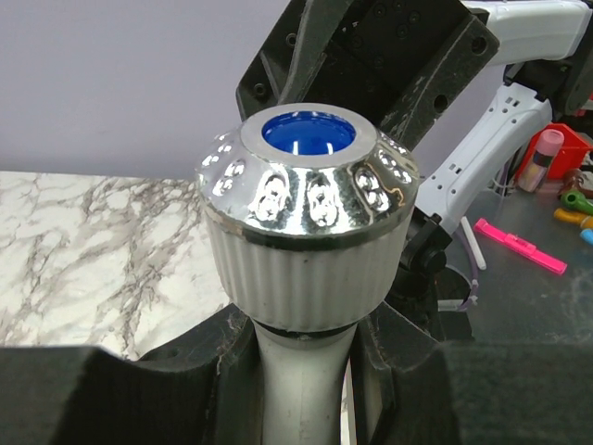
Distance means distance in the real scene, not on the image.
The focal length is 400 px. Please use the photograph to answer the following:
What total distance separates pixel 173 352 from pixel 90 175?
820 millimetres

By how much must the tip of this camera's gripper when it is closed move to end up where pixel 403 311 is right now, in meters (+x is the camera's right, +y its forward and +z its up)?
(0.143, 0.399, -0.105)

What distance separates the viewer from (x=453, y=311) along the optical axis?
0.56 metres

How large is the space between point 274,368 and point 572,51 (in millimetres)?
490

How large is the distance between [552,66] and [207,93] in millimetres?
548

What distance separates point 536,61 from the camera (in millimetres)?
443

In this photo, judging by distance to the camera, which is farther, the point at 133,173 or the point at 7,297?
the point at 133,173

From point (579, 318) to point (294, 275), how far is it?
65.5 centimetres

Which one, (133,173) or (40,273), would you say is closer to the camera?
(40,273)

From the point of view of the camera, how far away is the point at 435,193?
1.604 feet

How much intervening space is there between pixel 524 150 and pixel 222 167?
0.82 meters

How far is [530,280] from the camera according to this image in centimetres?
60.4

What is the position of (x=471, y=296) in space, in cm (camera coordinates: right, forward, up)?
(26.1, 57.5, -11.0)

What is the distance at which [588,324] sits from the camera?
54.0 centimetres

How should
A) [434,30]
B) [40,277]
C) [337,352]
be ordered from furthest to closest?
[40,277], [434,30], [337,352]

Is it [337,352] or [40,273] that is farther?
[40,273]

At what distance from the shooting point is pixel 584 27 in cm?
39.2

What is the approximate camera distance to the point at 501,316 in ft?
1.81

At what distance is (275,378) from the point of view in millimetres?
90

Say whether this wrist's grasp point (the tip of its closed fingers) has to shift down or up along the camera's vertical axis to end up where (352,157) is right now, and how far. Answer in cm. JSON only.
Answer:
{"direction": "up", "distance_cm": 3.0}

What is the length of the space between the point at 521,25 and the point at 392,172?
38.6 cm

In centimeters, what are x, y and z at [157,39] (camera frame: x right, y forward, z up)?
(-22.6, 68.1, 30.1)

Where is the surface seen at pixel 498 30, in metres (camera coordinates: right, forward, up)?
(0.177, 0.336, 0.169)

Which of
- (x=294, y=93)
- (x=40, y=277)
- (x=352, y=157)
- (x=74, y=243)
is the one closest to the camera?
(x=352, y=157)

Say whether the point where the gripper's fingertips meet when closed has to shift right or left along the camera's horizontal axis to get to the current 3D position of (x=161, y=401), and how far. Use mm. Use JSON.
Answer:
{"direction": "left", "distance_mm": 23}

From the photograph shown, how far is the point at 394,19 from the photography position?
19.0cm

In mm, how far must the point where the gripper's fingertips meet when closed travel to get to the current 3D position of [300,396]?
62
